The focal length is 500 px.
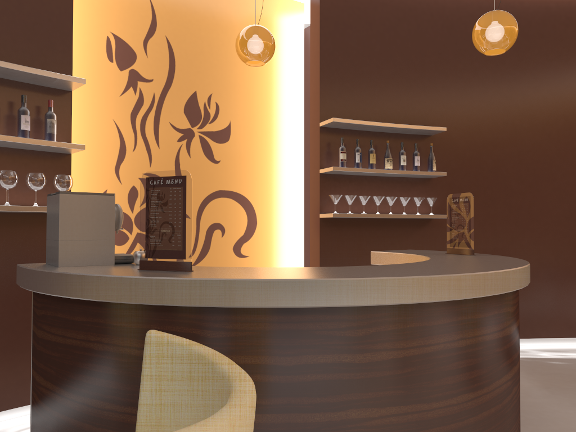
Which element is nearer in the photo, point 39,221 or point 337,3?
point 39,221

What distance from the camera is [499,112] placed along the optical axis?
535 centimetres

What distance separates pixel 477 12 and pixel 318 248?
3086 mm

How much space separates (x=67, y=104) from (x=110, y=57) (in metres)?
1.13

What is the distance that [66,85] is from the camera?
3.38 meters

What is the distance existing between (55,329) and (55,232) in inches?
17.8

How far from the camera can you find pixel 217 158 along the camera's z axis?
4992 mm

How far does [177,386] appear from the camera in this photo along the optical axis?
118 cm

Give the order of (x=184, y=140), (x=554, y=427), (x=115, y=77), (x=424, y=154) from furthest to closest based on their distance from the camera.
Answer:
(x=424, y=154) > (x=184, y=140) > (x=115, y=77) > (x=554, y=427)

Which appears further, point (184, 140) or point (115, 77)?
point (184, 140)

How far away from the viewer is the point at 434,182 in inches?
204

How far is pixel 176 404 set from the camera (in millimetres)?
1173

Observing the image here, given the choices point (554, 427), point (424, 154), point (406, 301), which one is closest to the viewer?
point (406, 301)

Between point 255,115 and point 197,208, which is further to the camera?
point 255,115

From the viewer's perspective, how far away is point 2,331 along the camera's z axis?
320 cm

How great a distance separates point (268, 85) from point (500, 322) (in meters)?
3.81

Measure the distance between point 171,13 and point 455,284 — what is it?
3995mm

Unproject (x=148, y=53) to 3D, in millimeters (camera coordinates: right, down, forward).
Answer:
(-1297, -1511, 4629)

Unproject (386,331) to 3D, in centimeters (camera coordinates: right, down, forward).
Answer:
(36, 43, 185)

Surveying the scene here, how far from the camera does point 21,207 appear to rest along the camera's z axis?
121 inches

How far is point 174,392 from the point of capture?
3.89 ft

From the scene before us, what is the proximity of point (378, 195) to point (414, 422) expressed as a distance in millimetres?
3276

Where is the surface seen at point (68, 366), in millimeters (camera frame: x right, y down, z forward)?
(-897, 614, 2037)
